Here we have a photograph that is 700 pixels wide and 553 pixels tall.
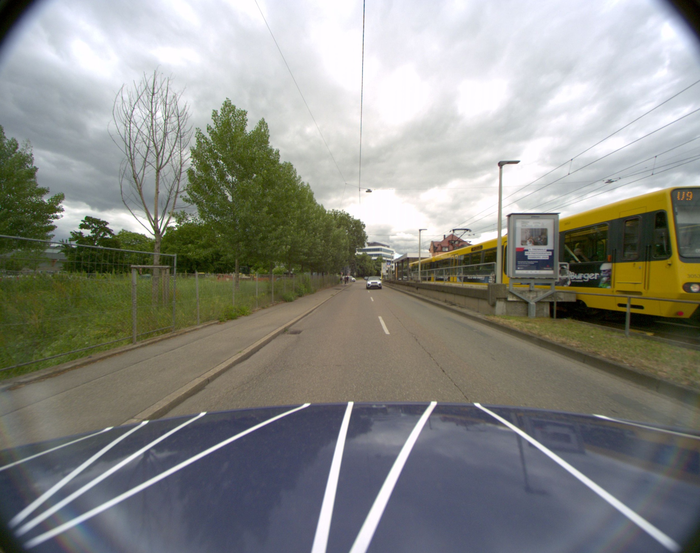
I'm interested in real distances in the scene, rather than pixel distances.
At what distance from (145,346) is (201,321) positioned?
145cm

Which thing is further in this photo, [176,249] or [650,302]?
[176,249]

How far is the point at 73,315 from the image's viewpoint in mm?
8061

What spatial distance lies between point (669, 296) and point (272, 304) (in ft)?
44.5

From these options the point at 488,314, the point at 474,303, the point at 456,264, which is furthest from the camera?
the point at 456,264

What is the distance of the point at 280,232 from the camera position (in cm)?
1228

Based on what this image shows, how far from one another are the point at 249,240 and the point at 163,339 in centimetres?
584

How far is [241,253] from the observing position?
38.0ft

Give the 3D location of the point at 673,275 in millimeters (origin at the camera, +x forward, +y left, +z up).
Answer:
(5530, -7251, 78)

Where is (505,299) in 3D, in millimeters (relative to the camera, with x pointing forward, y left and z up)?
(7734, -4843, -637)

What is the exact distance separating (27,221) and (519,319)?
25988mm

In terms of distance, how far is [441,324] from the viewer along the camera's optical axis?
816 centimetres

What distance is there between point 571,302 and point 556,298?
51 centimetres

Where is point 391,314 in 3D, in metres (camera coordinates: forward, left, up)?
(10.47, -1.73, -1.51)

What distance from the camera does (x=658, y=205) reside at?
19.0 feet

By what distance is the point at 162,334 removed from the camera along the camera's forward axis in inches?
232

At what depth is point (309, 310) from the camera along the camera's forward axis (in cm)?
1203

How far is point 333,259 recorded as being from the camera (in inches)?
1243

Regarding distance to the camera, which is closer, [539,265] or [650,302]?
[650,302]

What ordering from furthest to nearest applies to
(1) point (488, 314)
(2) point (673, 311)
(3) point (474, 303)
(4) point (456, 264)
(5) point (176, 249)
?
(5) point (176, 249)
(4) point (456, 264)
(3) point (474, 303)
(1) point (488, 314)
(2) point (673, 311)

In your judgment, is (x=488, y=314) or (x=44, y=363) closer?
(x=44, y=363)

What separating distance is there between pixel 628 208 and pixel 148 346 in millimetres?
12171

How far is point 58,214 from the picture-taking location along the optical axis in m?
16.2
